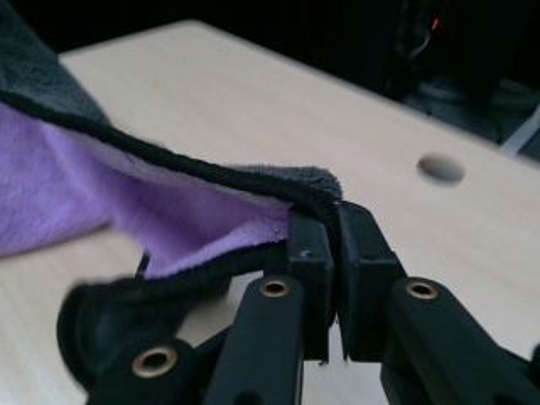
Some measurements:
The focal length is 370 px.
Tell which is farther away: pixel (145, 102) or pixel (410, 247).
pixel (145, 102)
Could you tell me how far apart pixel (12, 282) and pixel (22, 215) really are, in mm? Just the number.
56
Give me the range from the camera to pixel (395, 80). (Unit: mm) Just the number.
1835
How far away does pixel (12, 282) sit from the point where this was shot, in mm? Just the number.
282
